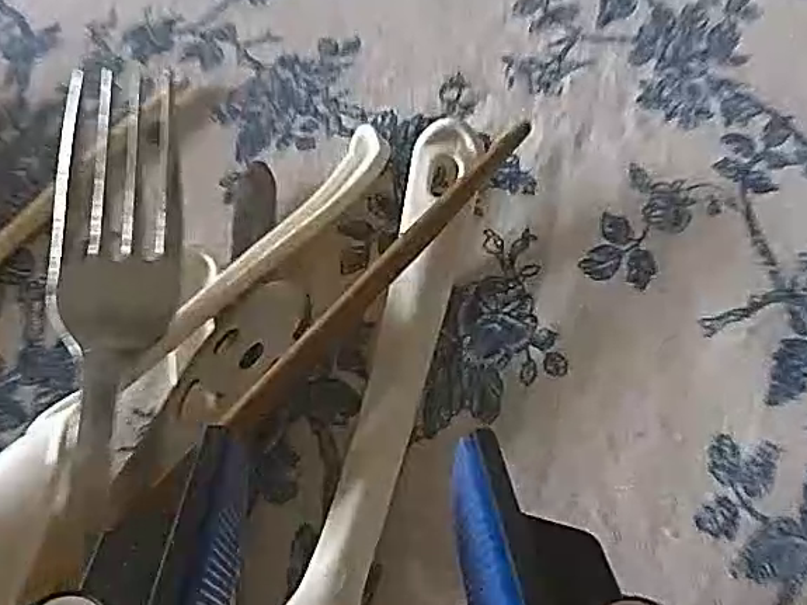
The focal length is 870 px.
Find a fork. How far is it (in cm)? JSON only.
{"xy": [115, 230], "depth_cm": 17.8}
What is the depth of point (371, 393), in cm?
16.9
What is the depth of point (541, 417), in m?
0.163
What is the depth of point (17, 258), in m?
0.201
